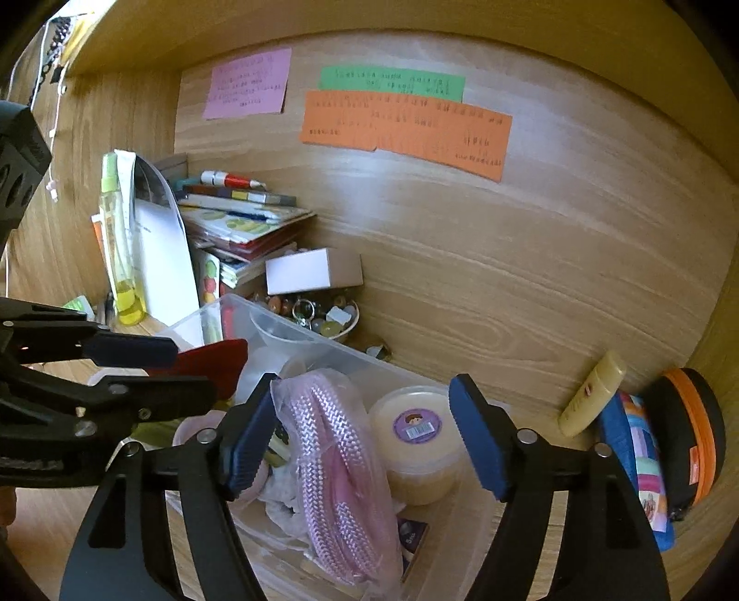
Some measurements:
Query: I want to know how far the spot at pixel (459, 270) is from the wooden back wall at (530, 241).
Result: 7.6 cm
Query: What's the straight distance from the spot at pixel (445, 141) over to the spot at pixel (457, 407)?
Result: 22.1 cm
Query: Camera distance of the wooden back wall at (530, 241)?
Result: 22.3 cm
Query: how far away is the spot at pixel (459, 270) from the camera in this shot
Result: 26.3 cm
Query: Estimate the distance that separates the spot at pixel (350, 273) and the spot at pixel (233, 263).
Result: 11.4 cm
